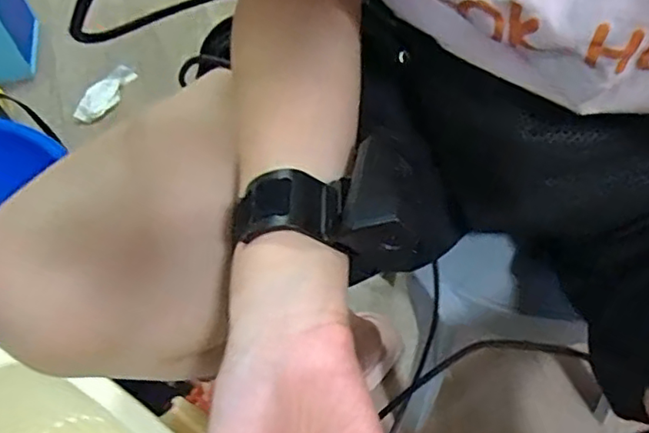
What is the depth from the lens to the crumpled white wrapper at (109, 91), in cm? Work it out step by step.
Opposite edges: (77, 122), (131, 68)
Real size across the line of sight ~ 13.2 cm
Size in the image = sqrt((131 - 77)**2 + (122 - 68)**2) = 76 px
Focal length ~ 590 px
Depth = focal length * real size / size in the image = 590 * 13.2 / 76 = 102.5 cm
